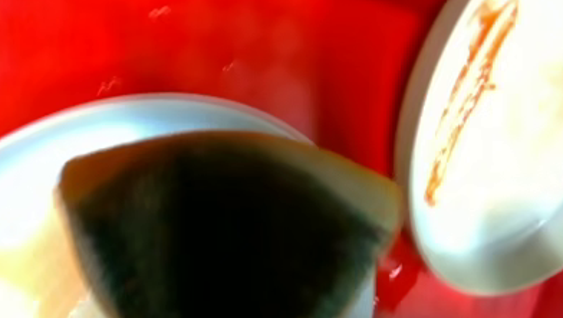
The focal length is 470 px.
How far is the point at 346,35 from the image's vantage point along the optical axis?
0.603 ft

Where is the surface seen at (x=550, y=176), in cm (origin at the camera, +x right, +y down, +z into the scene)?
(13.8, 1.0, 26.0)

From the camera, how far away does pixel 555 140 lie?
25.3 centimetres

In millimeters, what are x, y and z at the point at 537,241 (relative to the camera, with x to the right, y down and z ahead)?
(135, 44, 264)

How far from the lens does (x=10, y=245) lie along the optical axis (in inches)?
5.21

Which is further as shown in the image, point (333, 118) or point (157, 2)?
point (333, 118)

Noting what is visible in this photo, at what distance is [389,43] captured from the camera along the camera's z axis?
7.69 inches

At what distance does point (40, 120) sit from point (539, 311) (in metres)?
0.307

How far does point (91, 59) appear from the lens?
0.448ft

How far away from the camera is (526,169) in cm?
24.9

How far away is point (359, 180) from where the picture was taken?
20.2cm

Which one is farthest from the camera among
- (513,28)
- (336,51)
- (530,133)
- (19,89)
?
(530,133)

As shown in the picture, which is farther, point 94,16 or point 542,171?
point 542,171

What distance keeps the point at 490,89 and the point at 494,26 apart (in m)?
0.028

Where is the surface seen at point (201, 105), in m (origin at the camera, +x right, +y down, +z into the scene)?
(-0.027, -0.018, 0.158)

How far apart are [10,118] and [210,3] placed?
72mm

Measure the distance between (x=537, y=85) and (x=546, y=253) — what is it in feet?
0.298

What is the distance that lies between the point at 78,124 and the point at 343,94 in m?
0.101

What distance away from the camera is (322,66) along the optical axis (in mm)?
181

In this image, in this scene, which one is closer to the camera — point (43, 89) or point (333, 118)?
point (43, 89)

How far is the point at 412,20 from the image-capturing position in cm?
19.9

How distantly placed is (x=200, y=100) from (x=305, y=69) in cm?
4.3

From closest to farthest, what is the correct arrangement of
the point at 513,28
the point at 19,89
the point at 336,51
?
the point at 19,89 → the point at 336,51 → the point at 513,28
